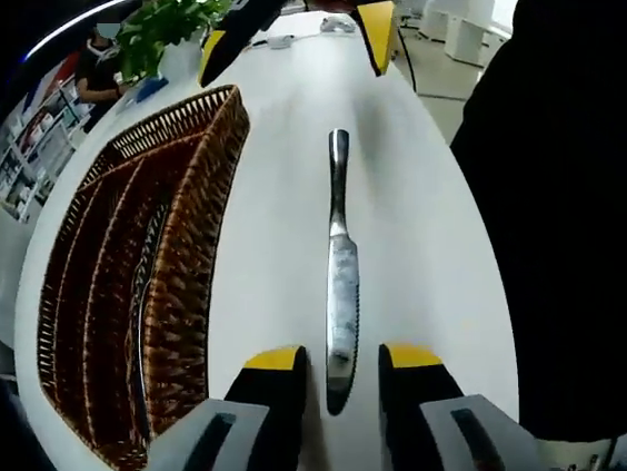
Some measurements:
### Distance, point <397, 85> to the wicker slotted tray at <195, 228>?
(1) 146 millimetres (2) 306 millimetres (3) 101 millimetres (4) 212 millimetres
(2) 306 millimetres

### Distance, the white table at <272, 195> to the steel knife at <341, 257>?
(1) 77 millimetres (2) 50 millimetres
(1) 77 millimetres

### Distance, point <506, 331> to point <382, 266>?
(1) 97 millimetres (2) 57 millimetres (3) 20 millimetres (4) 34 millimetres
(1) 97 millimetres

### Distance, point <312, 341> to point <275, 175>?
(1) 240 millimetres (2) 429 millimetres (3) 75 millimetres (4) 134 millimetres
(4) 134 millimetres

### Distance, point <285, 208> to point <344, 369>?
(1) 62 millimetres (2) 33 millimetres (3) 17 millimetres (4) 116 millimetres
(4) 116 millimetres

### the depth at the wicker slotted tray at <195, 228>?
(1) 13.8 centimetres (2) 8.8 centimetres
(1) 13.8 centimetres

